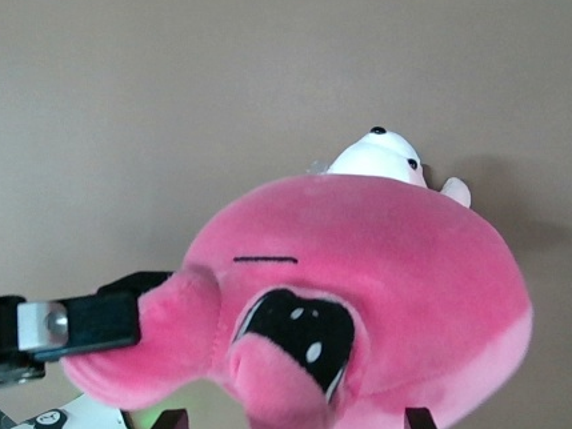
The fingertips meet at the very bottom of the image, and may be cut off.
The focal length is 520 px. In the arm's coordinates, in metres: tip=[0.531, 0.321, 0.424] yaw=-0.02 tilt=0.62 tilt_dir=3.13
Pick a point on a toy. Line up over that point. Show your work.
Toy: at (343, 301)
Going straight down, the gripper lands at: (379, 374)
Offset right in the image ~ -0.019 m
Offset up in the image ~ 0.028 m
Image right, in the arm's axes = (cos(yaw), sin(yaw)) = (cos(-0.02), sin(-0.02)) = (1.000, -0.020)
Image up, in the arm's axes = (-sin(yaw), cos(yaw)) = (0.020, 1.000)
Move = offset right * image right + offset up * image up = -0.019 * (1.000, -0.020) + 0.028 * (0.020, 1.000) = (-0.018, 0.028) m
Target = tip + move = (0.531, 0.321) + (-0.018, 0.028) = (0.513, 0.349) m
Length of the move = sqrt((-0.018)**2 + 0.028**2) = 0.033 m
Lined up before the move (within 0.02 m)? 0.033 >= 0.02, so no
